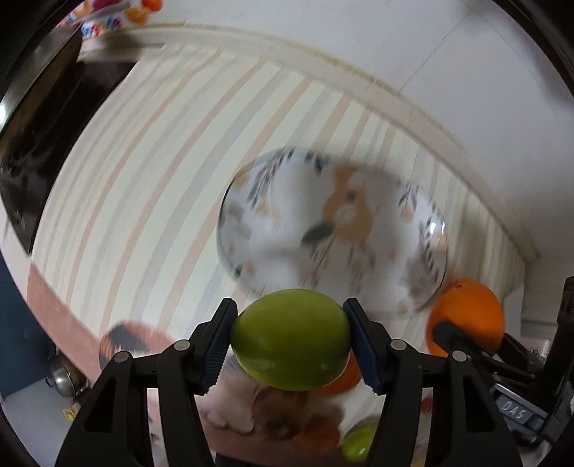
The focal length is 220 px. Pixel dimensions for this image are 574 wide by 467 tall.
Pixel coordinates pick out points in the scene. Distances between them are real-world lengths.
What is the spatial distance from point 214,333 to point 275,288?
0.13 meters

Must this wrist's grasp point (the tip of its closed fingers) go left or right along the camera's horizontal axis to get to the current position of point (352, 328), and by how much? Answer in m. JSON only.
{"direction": "right", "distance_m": 0.031}

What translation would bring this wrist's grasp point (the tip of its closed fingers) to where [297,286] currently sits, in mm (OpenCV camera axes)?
(9, 8, 87)

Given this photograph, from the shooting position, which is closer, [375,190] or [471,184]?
[375,190]

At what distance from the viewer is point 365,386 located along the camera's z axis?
0.23 m

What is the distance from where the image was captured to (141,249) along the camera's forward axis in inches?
8.22

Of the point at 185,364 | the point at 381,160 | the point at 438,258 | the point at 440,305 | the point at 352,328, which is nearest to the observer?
the point at 185,364

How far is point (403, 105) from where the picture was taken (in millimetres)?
233

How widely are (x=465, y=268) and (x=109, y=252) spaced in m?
0.51

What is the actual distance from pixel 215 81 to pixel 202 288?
27.8 centimetres

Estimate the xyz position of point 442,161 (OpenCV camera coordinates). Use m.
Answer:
(0.255, -0.136, 0.279)

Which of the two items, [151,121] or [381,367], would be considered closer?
[381,367]

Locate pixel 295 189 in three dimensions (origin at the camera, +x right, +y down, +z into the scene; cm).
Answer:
(0.7, -5.8, 23.0)

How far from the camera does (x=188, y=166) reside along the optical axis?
225 mm

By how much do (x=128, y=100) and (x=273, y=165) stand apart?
0.880 ft

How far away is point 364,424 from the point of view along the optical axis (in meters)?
0.22

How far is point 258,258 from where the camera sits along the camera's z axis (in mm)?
215

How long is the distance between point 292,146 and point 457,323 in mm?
246

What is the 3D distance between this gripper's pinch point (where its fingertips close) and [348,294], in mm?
116

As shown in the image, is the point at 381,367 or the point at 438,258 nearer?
the point at 381,367

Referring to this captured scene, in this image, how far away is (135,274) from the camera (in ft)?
0.67

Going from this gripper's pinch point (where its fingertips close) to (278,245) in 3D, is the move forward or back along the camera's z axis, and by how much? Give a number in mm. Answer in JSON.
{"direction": "forward", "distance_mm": 93}

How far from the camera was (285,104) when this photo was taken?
0.25 meters

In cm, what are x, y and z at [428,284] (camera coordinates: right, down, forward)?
(17.4, 5.1, 23.1)

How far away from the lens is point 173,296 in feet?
0.69

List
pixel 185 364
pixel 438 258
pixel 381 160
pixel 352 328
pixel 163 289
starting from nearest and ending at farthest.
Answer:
pixel 185 364
pixel 352 328
pixel 163 289
pixel 438 258
pixel 381 160

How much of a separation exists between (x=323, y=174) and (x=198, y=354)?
0.21 meters
